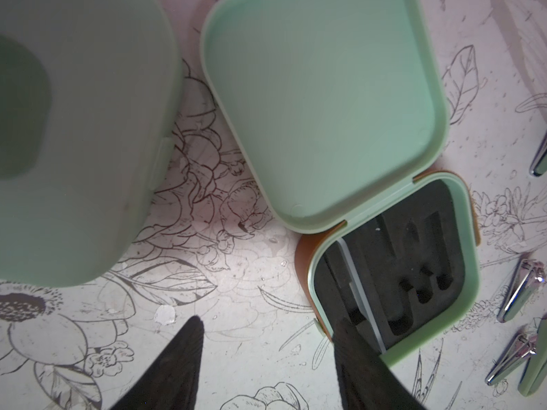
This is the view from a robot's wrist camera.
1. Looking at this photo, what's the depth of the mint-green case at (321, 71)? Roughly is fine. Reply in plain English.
Approximately 5 inches.
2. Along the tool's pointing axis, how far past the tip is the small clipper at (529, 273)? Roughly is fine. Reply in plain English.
3 inches or so.
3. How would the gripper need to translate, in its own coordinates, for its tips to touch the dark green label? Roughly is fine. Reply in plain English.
Shift 3 inches to the left, 3 inches up and 1 inch forward.
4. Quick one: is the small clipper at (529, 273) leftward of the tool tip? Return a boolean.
false
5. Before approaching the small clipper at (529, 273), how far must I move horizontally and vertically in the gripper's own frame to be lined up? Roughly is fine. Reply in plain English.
The in-plane displacement from the gripper axis to the small clipper at (529, 273) amounts to 8 inches to the right and 2 inches down.
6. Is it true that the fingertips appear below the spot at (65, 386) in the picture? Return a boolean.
False.
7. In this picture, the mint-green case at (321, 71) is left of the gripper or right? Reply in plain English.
Hmm, right.
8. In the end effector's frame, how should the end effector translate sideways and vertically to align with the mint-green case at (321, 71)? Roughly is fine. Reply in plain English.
To center the mint-green case at (321, 71) on the tool axis, the gripper moves 1 inch to the right and 4 inches up.
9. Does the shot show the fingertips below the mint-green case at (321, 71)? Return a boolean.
True.
